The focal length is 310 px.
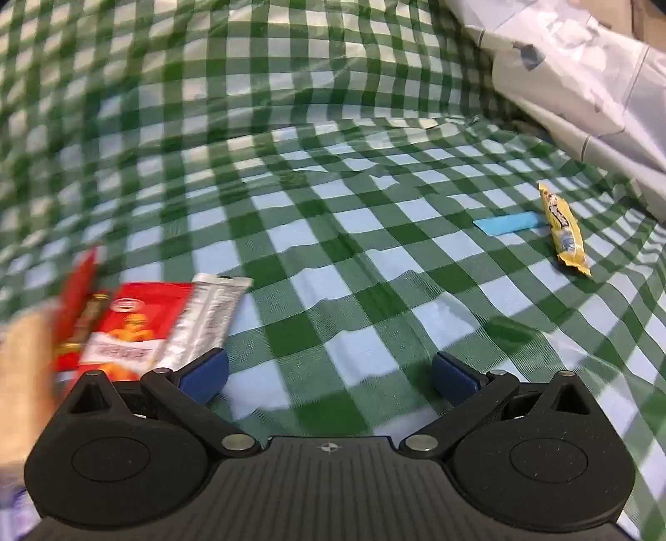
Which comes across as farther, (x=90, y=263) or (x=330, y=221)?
(x=330, y=221)

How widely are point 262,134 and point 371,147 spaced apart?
144mm

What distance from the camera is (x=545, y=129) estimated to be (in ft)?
1.446

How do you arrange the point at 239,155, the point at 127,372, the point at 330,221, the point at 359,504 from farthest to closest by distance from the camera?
the point at 239,155
the point at 330,221
the point at 127,372
the point at 359,504

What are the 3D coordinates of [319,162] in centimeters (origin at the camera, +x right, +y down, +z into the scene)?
(-1.3, -13.4, 34.0)

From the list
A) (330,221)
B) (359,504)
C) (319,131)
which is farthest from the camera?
(319,131)

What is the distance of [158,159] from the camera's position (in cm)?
32.8

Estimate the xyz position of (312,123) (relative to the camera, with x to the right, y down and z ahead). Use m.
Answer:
(-0.026, -0.220, 0.403)

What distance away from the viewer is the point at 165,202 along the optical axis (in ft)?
0.932

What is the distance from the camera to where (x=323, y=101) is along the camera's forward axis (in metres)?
0.400

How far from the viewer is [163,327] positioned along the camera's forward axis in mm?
163

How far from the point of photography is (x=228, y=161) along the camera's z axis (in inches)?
13.71

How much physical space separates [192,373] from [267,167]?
280 mm

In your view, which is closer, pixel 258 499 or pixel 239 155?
pixel 258 499

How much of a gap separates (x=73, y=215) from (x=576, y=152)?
2.514 feet

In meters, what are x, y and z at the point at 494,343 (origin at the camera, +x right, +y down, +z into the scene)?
(0.092, 0.037, 0.156)

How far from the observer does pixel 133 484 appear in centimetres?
3.7

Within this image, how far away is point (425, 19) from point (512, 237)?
48.7cm

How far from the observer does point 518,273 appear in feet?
0.659

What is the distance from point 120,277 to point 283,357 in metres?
0.151

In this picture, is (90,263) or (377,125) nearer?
(90,263)

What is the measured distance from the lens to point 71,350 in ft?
0.450
